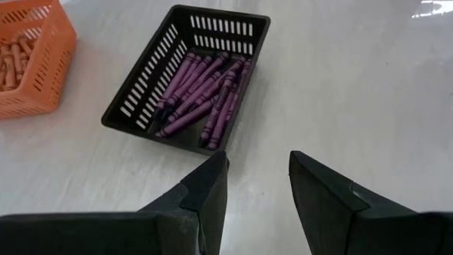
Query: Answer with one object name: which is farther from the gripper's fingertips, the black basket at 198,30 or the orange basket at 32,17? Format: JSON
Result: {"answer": "orange basket"}
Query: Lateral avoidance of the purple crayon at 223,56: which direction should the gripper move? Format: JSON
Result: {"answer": "right"}
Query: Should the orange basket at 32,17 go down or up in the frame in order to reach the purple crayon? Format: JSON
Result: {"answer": "down"}
